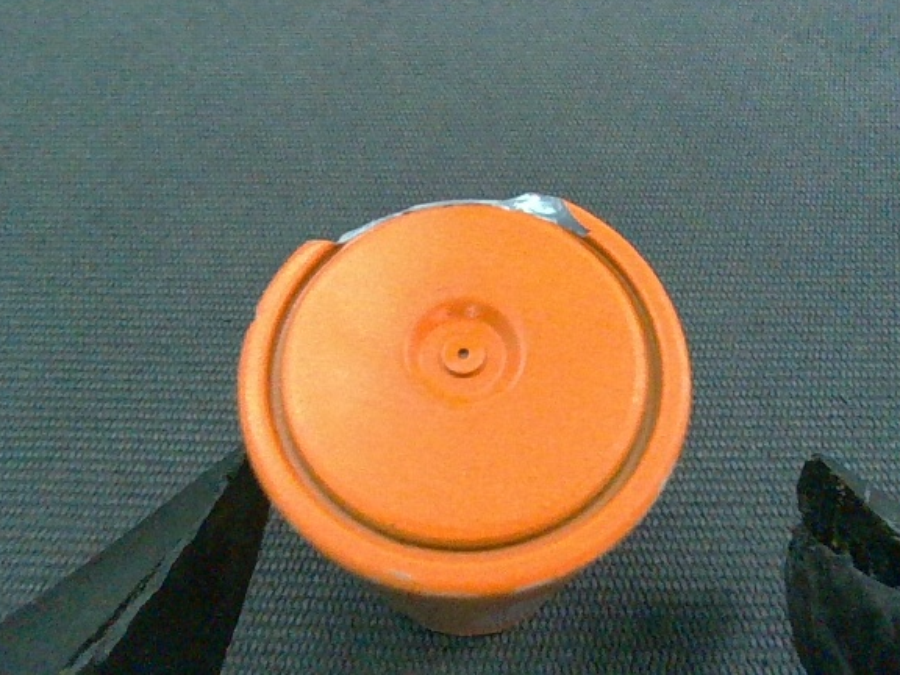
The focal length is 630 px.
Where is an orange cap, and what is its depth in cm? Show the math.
Location: (464, 386)
Edge pixels: (239, 401), (689, 401)
Apparent size = 689 - 239 = 450 px
Real size ≈ 5.0 cm
Distance = focal length · real size / apparent size = 630 · 5.0 / 450 = 7.0 cm
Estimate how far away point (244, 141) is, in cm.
19.2
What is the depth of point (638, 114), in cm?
19.8
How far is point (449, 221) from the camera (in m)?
0.075
